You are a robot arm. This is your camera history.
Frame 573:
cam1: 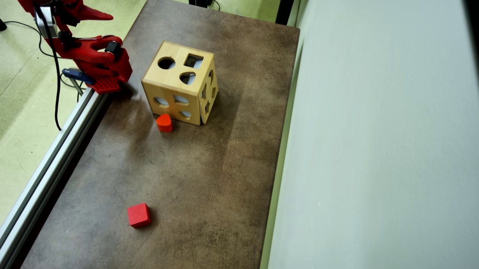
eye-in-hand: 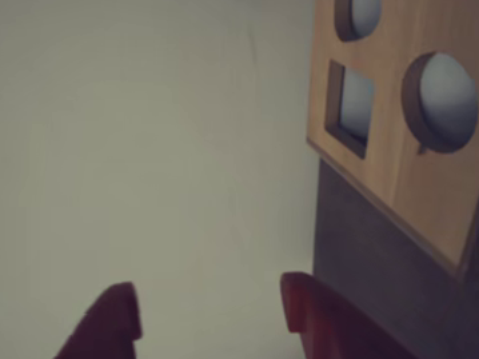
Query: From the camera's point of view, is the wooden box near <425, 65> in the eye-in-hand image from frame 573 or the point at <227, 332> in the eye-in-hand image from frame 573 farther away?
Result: the point at <227, 332> in the eye-in-hand image from frame 573
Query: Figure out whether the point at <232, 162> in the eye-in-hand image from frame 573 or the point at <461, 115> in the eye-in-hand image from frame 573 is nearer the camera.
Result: the point at <461, 115> in the eye-in-hand image from frame 573
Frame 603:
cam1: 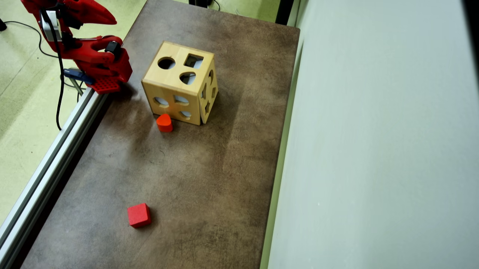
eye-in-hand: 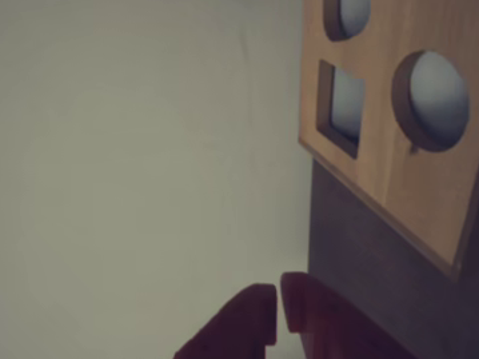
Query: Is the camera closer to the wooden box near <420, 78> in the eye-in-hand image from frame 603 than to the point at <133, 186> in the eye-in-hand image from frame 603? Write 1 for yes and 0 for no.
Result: 1
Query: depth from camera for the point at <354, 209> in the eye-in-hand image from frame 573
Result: approximately 65.8 centimetres
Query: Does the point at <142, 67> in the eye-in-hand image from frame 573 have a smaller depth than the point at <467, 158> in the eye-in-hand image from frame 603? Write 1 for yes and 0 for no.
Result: 0
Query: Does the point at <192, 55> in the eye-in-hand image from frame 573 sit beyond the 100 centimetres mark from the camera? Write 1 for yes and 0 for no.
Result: 0
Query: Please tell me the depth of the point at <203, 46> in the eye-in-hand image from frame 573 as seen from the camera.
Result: approximately 62.7 centimetres
